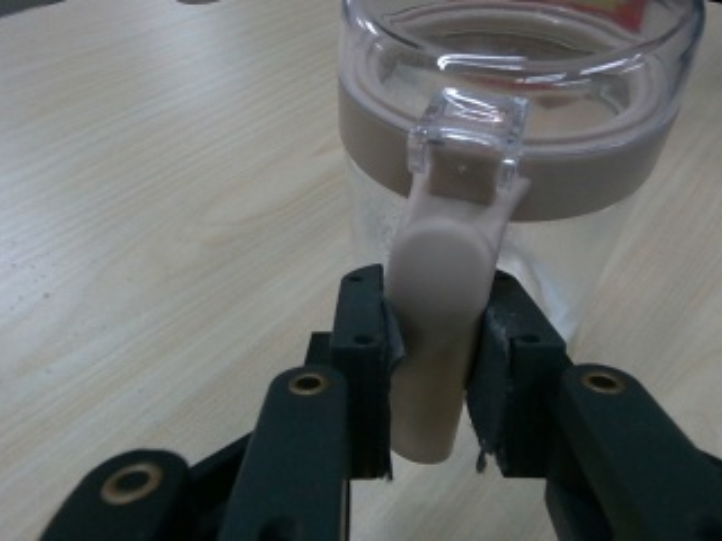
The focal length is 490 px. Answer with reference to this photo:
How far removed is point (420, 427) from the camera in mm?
96

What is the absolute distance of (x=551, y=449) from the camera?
0.248 feet

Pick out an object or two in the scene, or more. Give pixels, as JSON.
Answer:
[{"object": "jar", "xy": [511, 136]}]

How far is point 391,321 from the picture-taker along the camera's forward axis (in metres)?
0.09

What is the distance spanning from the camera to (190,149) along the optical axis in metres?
0.26

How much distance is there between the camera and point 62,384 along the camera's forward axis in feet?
0.55

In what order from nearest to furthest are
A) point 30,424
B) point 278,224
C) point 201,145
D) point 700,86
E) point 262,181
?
1. point 30,424
2. point 278,224
3. point 262,181
4. point 201,145
5. point 700,86

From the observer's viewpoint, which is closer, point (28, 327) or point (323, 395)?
point (323, 395)

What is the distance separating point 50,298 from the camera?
19.4cm

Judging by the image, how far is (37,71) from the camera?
13.14 inches

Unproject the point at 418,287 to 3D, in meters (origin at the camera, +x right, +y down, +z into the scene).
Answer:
(0.010, 0.003, 0.081)

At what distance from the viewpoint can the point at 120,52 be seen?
35.2cm

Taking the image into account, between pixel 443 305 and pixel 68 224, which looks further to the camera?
pixel 68 224

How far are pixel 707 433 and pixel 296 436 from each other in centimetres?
14.5

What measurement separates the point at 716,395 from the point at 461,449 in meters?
0.09

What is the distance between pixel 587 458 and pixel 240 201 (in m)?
0.20

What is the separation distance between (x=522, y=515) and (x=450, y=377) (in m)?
0.07

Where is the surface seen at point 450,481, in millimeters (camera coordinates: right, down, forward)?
(26, 61, 140)
